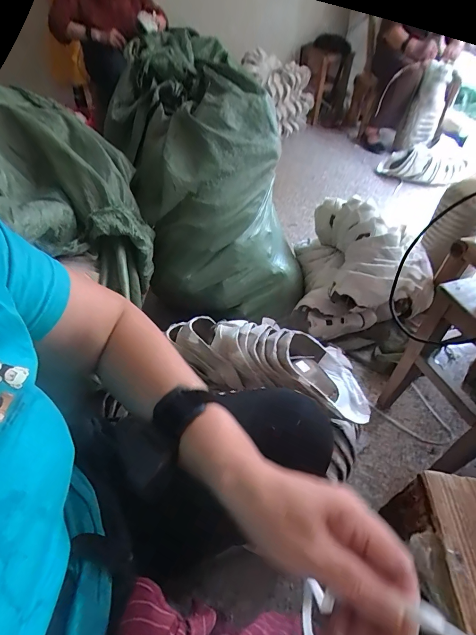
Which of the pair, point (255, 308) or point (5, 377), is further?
point (255, 308)

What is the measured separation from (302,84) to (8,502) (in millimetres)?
2591

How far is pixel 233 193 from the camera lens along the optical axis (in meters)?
0.847

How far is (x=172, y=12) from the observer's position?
5.488ft

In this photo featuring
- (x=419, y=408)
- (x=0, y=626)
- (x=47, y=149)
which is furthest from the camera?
(x=419, y=408)

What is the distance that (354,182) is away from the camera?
7.828ft

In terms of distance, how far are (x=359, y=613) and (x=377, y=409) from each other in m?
0.762

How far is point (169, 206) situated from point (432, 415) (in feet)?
2.752

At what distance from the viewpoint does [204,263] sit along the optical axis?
35.71 inches

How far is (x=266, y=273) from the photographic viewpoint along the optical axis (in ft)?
3.232

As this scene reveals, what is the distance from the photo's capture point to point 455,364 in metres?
1.048

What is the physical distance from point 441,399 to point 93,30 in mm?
2141

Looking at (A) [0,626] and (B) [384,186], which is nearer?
(A) [0,626]

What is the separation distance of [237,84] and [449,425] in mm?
1020

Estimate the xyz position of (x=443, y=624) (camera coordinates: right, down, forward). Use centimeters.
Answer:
(11.6, 17.3, 20.1)

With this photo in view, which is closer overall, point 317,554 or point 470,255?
point 317,554

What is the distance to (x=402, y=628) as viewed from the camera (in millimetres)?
210

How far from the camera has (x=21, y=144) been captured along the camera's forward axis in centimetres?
74.1

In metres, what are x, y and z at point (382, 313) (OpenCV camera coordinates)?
(0.421, -0.013, 1.044)

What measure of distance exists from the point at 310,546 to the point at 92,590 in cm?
17.8

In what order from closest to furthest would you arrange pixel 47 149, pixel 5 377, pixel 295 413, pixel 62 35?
pixel 5 377
pixel 295 413
pixel 47 149
pixel 62 35

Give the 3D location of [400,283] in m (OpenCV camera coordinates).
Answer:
(0.419, -0.088, 0.925)

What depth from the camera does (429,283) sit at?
1125mm
